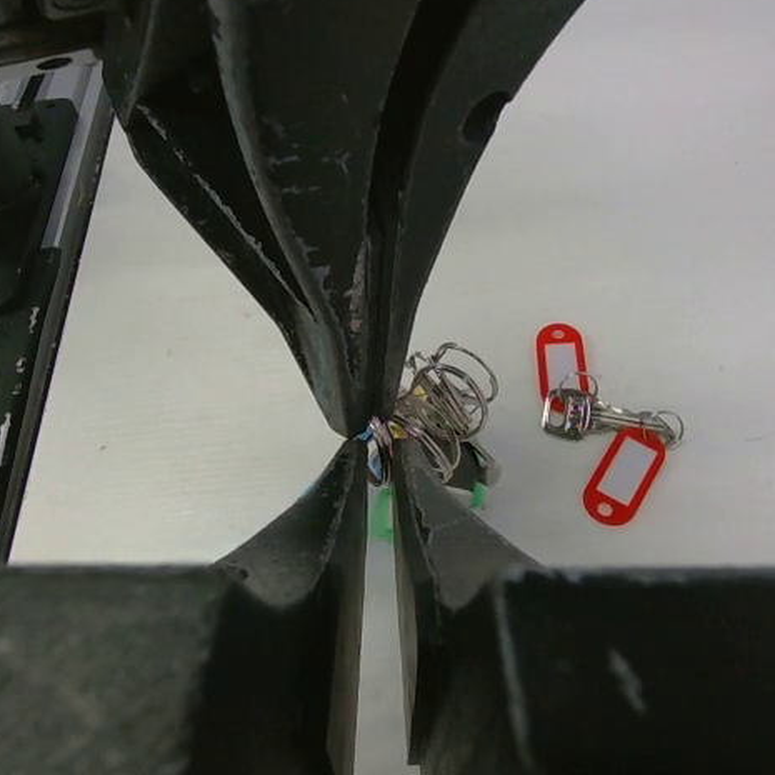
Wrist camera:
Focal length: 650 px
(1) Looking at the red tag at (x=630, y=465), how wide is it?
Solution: 2.1 centimetres.
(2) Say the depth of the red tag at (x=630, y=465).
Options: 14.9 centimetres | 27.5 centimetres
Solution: 27.5 centimetres
